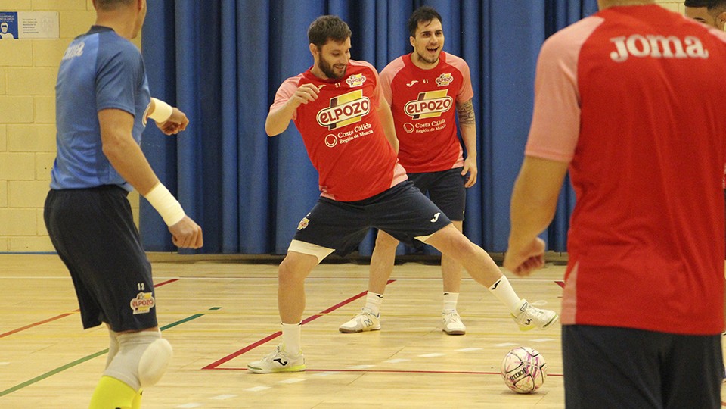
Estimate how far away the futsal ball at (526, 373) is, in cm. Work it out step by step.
Edge pixels: (523, 346), (523, 393)
Real size ≈ 20.5 cm
Size in the image = 393 − 346 = 47 px
Focal length ≈ 1890 px
Depth = focal length × real size ÷ size in the image = 1890 × 20.5 ÷ 47 = 824.4 cm
